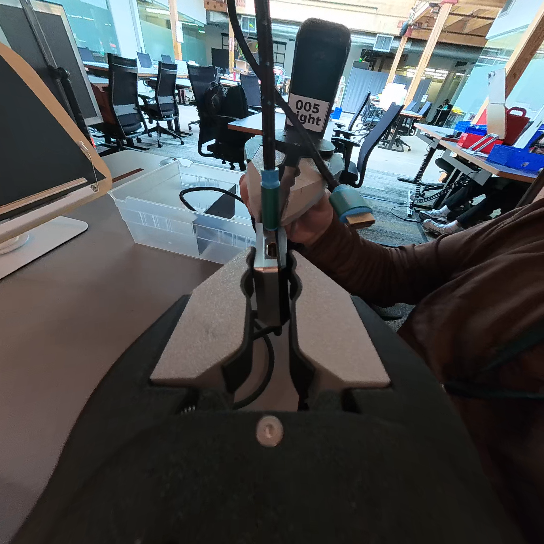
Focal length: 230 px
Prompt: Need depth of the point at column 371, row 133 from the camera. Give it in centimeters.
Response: approx. 211.5 cm

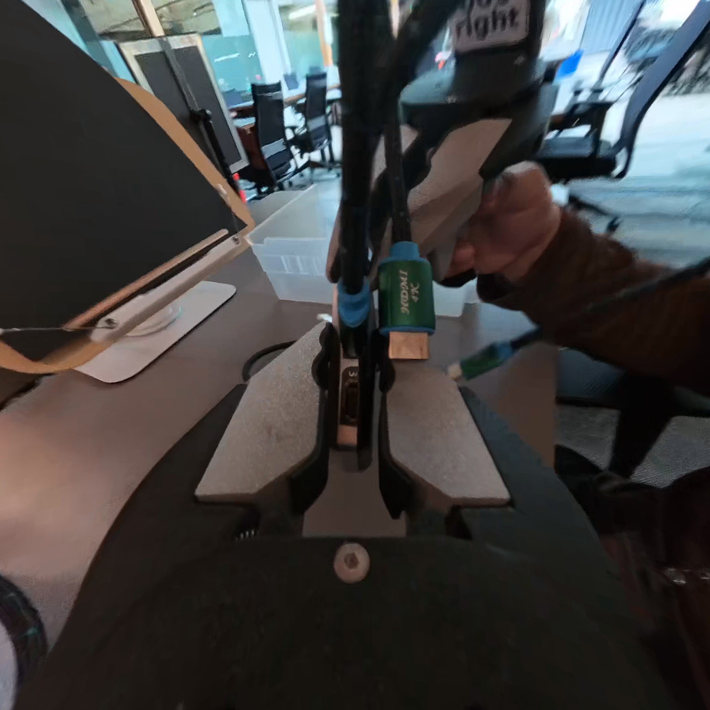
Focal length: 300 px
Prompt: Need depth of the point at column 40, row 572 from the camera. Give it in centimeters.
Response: approx. 22.4 cm

